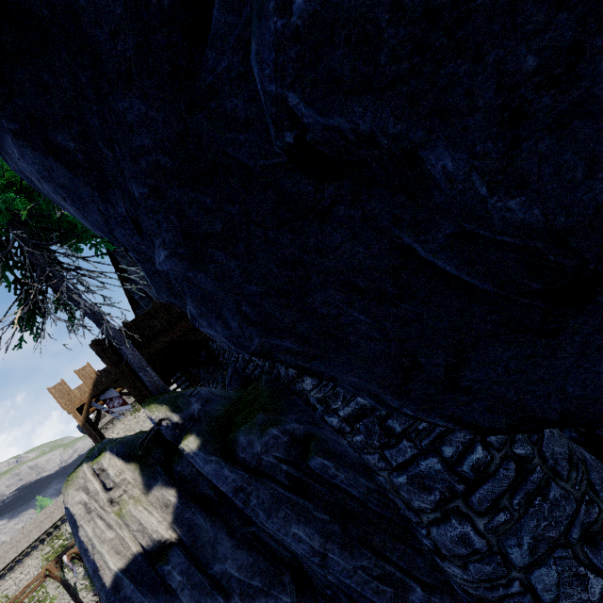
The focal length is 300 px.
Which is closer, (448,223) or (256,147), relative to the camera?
(448,223)

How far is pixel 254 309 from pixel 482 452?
2.91 m

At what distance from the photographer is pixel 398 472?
3549mm

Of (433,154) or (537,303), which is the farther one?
(537,303)

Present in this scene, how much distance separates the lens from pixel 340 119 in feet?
3.34

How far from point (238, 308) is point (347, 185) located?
1175mm

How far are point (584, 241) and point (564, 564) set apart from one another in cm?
352

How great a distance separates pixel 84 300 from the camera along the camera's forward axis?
22.0ft

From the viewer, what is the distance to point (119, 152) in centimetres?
181

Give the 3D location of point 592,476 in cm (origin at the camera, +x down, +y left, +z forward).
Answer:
(182, -303, 314)

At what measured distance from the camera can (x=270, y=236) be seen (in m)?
1.70

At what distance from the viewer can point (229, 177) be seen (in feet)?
5.27

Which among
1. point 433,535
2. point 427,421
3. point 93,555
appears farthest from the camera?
point 93,555

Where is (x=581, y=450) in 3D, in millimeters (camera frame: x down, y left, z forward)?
(1693, -3178, 3418)

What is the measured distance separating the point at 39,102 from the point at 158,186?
1.00m

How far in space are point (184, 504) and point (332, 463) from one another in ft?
8.97

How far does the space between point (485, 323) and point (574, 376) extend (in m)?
0.62

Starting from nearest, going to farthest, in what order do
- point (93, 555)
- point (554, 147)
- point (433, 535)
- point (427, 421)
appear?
point (554, 147) → point (427, 421) → point (433, 535) → point (93, 555)

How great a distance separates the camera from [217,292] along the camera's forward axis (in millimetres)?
2098

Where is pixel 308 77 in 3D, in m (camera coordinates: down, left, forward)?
(-0.72, -0.02, 0.97)

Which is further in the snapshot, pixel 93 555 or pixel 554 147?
pixel 93 555

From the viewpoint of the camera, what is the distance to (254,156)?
148 centimetres

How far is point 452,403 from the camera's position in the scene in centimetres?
226
